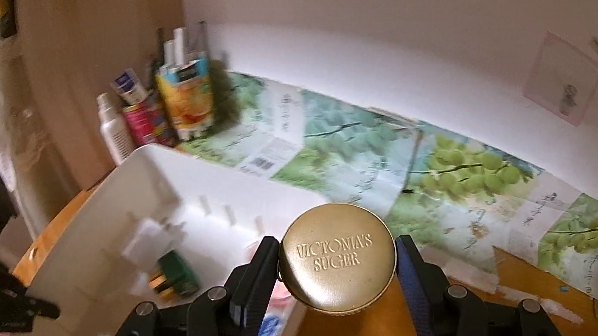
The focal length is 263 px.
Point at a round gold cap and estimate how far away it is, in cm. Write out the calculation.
Pixel: (338, 258)
Edge pixels: (283, 236), (392, 280)
Apparent size = √((392 − 283)² + (280 − 236)²) = 118 px
True size ≈ 5.5 cm
Distance from the camera = focal length × true size / apparent size = 263 × 5.5 / 118 = 12.3 cm
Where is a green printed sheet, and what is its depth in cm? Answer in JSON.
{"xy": [419, 171], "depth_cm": 34.0}
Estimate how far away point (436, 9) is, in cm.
21.0
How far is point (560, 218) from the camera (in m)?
0.253
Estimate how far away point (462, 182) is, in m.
0.313
